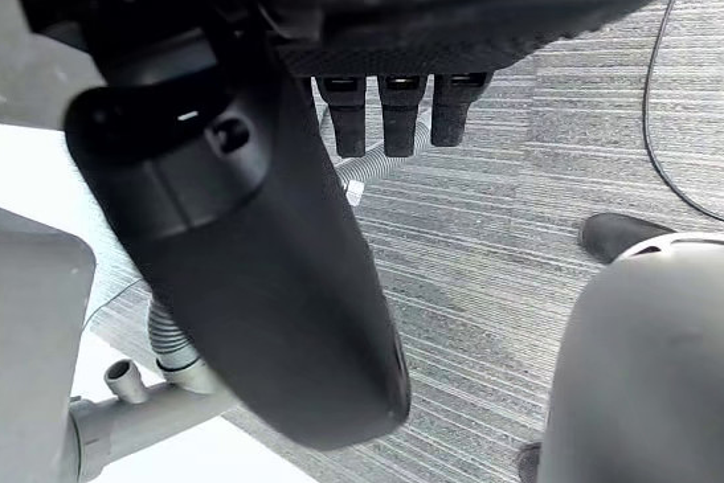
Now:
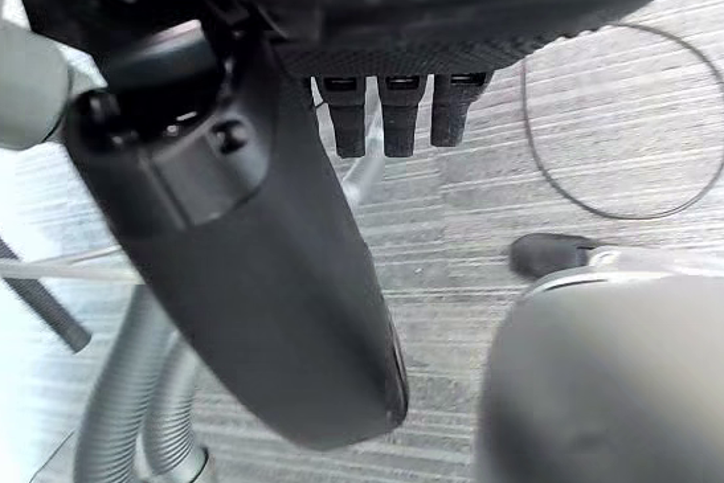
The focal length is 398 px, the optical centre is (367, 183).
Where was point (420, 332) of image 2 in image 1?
[465, 280]
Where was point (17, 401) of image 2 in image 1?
[94, 246]
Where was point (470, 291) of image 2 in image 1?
[528, 254]
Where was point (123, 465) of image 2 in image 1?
hidden
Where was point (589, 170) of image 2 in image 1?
[702, 160]
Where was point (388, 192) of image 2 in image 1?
[467, 136]
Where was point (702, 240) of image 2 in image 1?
out of view
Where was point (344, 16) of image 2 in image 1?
on the gripper
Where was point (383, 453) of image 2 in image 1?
hidden
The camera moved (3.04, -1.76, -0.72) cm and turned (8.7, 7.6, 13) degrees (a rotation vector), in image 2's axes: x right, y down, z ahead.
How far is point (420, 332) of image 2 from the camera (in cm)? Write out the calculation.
Match in image 1: (465, 280)
Lens distortion: small
With the camera's turn undone = (465, 280) rotated by (-8.7, -7.6, -13) degrees = (440, 323)
Disparity in x = 440 − 420 = 20 px
Pixels from centre = 440 − 367 = 73 px
Depth = (focal length × move right − pixels from centre × move ahead) ÷ disparity = (398 × 3.04 − 73 × (-0.72)) ÷ 20 = (1209.92 − (-52.56)) ÷ 20 = 1262.48 ÷ 20 = 63.1 cm
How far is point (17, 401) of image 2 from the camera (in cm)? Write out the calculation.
Match in image 1: (94, 246)
Lens distortion: small
With the camera's turn undone = (94, 246) rotated by (-8.7, -7.6, -13) degrees = (24, 398)
Disparity in x = 24 − 17 = 7 px, too small to triangulate
Depth by eye ≈ 88.7 cm
